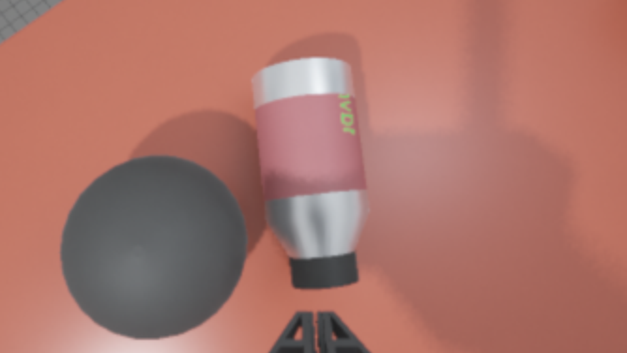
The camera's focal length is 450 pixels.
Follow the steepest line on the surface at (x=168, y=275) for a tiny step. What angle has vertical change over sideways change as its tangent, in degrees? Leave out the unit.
21
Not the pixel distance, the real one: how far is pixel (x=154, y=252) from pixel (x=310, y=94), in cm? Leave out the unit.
8.7
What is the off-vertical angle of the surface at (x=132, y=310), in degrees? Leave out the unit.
55
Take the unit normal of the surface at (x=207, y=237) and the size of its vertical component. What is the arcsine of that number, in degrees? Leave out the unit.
52
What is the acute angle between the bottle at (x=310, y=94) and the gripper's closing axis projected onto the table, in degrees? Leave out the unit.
84
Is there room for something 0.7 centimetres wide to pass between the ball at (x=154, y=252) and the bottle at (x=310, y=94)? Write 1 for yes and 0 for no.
1
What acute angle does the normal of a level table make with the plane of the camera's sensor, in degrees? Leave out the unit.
80
